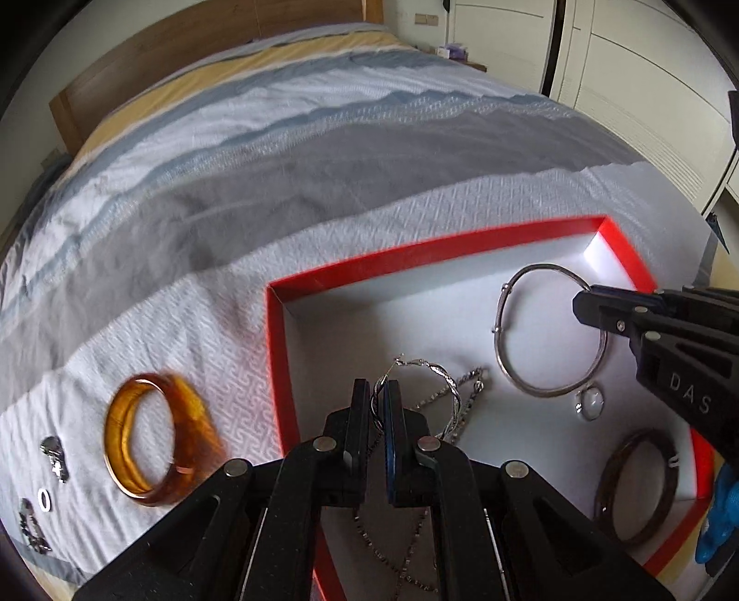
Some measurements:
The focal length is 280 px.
- How far is pixel (389, 153) from me, looking through this camera?
A. 54 millimeters
B. 26 millimeters
C. 229 millimeters
D. 111 millimeters
- C
- For this image, determine the depth of pixel (168, 456).
A. 105 millimeters
B. 219 millimeters
- A
- is pixel (165, 250) closer than 100 millimeters to the camera
A. No
B. Yes
- A
- Tell me how far into the scene pixel (552, 161) sits, measured from the camera.
A. 943 millimeters
B. 116 millimeters
C. 233 millimeters
D. 469 millimeters
- C
